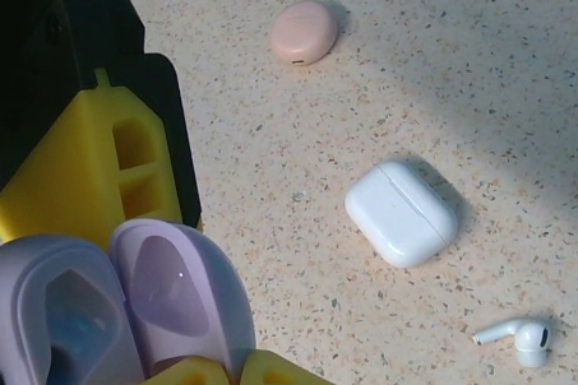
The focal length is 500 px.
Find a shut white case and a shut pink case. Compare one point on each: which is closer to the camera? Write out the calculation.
Shut white case: at (402, 212), depth ~ 26.9 cm
Shut pink case: at (303, 31), depth ~ 34.8 cm
Depths: 26.9 < 34.8
Closer to the camera: shut white case
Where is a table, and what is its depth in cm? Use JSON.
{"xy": [533, 37], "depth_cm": 29.2}
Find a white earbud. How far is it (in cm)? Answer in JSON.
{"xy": [519, 338], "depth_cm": 23.1}
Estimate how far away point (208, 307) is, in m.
0.085
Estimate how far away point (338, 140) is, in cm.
32.5
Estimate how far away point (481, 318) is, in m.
0.251
